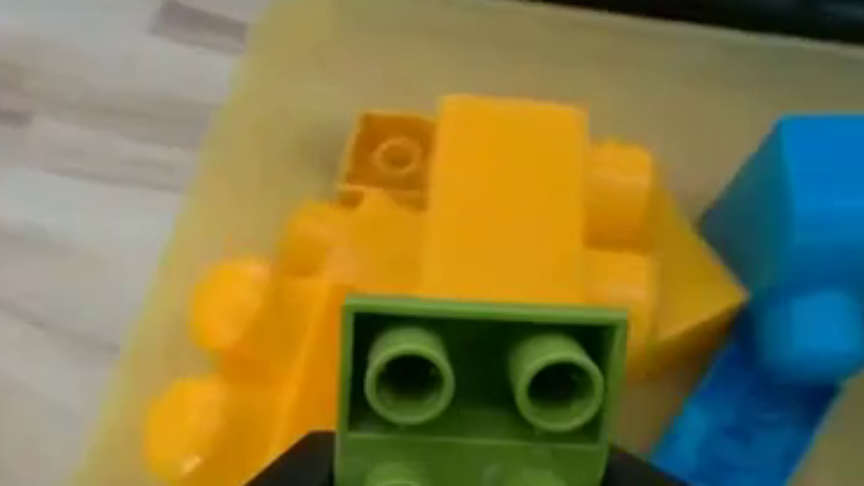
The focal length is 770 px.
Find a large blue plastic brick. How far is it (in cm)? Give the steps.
Position in the image: (818, 217)
Edges: (812, 115), (818, 381)
Size in pixels = sqrt((818 - 812)^2 + (381 - 115)^2) = 266 px
True size ≈ 6.6 cm
Depth = focal length * true size / size in pixels = 770 * 6.6 / 266 = 19.1 cm
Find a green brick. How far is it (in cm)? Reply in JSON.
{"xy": [480, 381], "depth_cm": 8.9}
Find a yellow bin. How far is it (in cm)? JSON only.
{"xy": [365, 45], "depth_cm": 22.1}
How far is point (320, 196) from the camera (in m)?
0.255
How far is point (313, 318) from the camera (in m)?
0.191
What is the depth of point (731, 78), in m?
0.200
